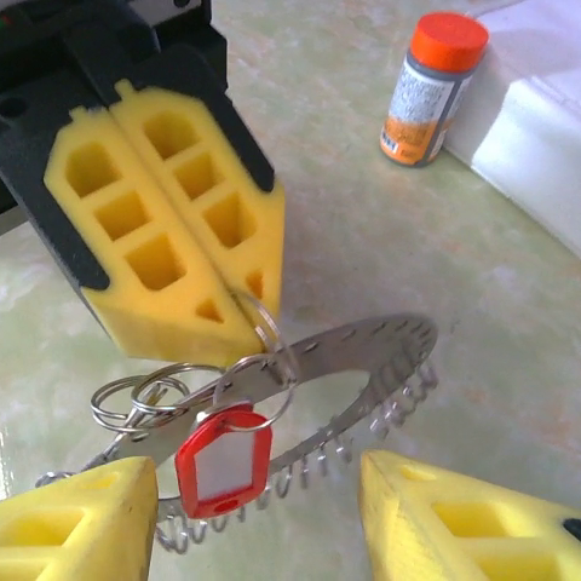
In a horizontally flipped copy of this photo, is the orange-capped bottle @ [433, 90] to the left or right of the red tag @ [222, 461]?
1. right
2. left
2

After the orange-capped bottle @ [433, 90] and the red tag @ [222, 461] trade places, the orange-capped bottle @ [433, 90] ends up on which side of where it started in the image, right or left?
1. right
2. left
2

If you pan a magnifier downward starting at the photo's top edge, which of the orange-capped bottle @ [433, 90] or the red tag @ [222, 461] does it pass over first?
1. the red tag
2. the orange-capped bottle
2

